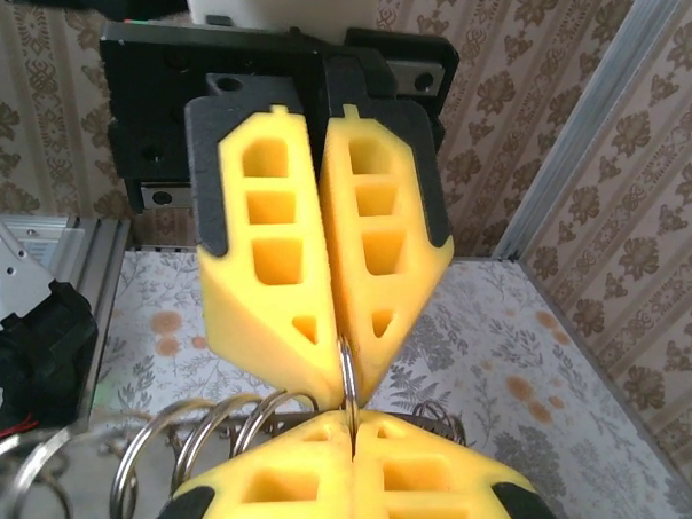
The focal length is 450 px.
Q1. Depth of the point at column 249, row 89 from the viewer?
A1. 10.8 cm

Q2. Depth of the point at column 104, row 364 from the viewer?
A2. 52.1 cm

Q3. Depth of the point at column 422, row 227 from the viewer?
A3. 10.1 cm

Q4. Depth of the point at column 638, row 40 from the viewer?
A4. 67.0 cm

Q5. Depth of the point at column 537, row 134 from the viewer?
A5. 77.9 cm

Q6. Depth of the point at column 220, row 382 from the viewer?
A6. 53.8 cm

